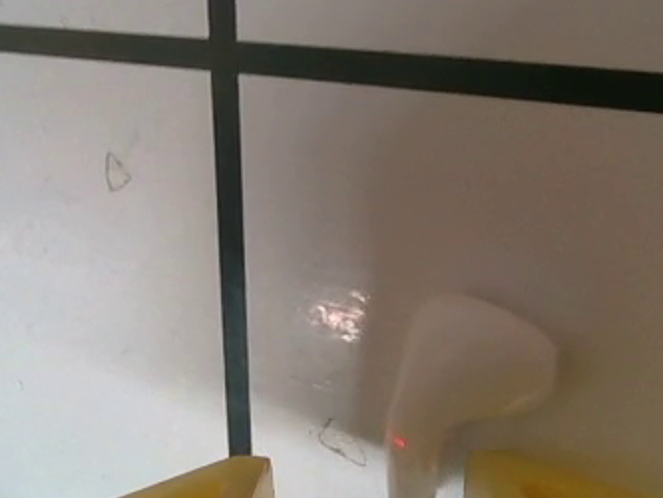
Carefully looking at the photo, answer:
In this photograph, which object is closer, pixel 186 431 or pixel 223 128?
pixel 223 128

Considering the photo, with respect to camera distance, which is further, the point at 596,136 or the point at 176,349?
the point at 176,349

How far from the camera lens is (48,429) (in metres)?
0.13

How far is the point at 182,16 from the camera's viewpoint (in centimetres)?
9.5

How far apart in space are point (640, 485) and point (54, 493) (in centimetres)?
9.7

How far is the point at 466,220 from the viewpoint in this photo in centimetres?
8.8

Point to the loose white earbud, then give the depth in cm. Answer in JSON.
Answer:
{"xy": [470, 371], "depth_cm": 9.4}

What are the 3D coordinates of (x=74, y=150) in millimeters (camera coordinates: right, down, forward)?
(-36, -14, 110)

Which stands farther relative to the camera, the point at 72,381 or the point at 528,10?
the point at 72,381

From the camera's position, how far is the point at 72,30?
0.337ft

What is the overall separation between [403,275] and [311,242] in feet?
0.04

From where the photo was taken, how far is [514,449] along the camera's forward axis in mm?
95

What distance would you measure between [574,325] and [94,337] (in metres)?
0.07

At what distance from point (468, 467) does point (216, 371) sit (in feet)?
0.13

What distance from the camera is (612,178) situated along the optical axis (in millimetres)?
79

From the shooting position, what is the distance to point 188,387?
0.379ft

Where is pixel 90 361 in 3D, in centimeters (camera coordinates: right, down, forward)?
(-3.7, 1.7, 12.3)

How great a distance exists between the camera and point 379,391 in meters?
0.10
